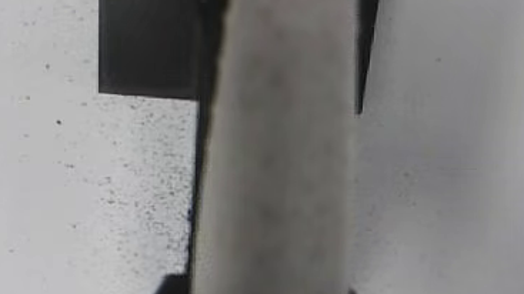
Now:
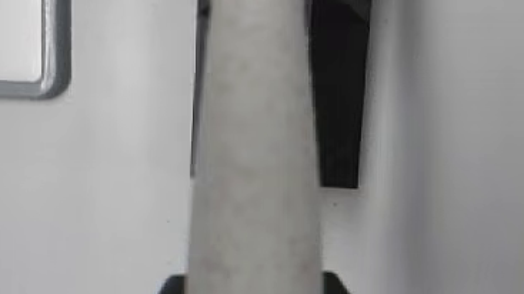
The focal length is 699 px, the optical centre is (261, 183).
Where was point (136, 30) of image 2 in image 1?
out of view
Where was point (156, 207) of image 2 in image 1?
[40, 131]
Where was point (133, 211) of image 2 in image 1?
[4, 136]
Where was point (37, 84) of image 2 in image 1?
out of view
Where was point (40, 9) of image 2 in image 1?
out of view
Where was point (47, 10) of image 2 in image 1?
out of view
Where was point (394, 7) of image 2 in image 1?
out of view
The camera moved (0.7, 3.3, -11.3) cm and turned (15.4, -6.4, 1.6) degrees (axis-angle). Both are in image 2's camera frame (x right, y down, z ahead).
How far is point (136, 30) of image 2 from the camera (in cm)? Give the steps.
In image 1: out of view, so can't triangulate
Depth ≈ 32.3 cm
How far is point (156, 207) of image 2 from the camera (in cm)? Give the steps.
In image 1: (40, 131)
Lens distortion: small
Corrected for the turn = (40, 131) rotated by (-15.4, 6.4, -1.6) degrees = (122, 325)
Disparity in y = 325 − 207 = 118 px
Pixels from centre = 325 − 183 = 142 px
Depth = (focal length × move down − pixels from centre × move ahead) / disparity = (699 × 3.3 − 142 × (-11.3)) / 118 = (2306.7 − (-1604.6)) / 118 = 3911.3 / 118 = 33.1 cm
